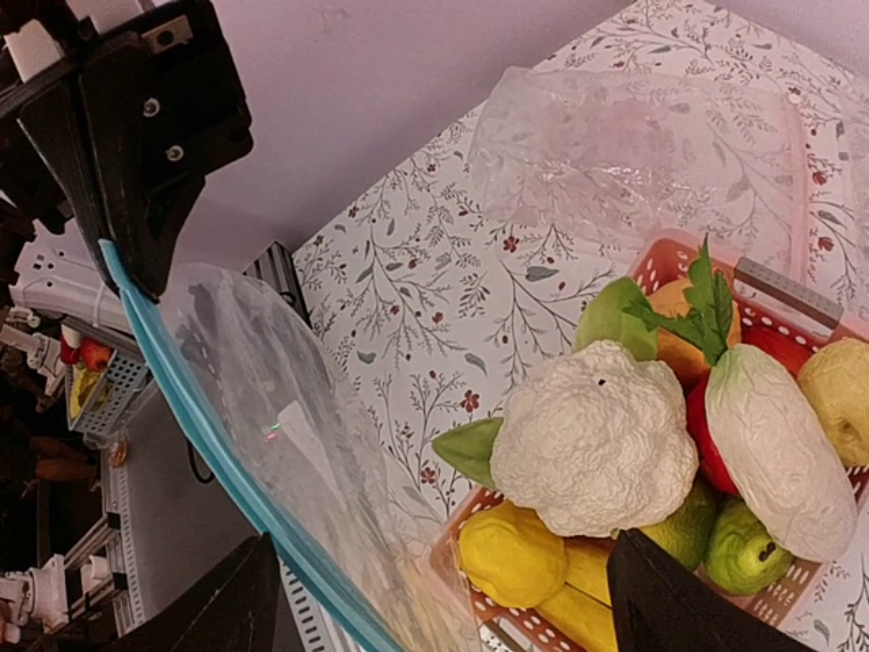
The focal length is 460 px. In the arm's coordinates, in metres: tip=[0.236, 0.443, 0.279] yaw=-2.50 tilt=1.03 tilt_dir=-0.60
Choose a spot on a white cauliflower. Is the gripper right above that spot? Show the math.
White cauliflower: pixel (595, 451)
Where the gripper would land: (615, 543)
Gap right in the image ≈ 0.016 m (measured in the arm's xy plane; from this camera angle, the point appears left of the landing spot)
Gap up in the image ≈ 0.046 m
Image right, in the arm's axes = (cos(yaw), sin(yaw)) = (cos(-2.50), sin(-2.50)) = (-0.801, -0.598)
Image up, in the arm's axes = (-sin(yaw), cos(yaw)) = (0.598, -0.801)
Move = gap right × image right + gap up × image up = 0.016 × (-0.801, -0.598) + 0.046 × (0.598, -0.801) = (0.015, -0.046) m
New position = tip + move = (0.236, 0.443) + (0.015, -0.046) = (0.251, 0.397) m
Distance to move = √(0.015² + (-0.046)²) = 0.048 m
Lined up (within 0.02 m)? 0.048 ≥ 0.02, so no
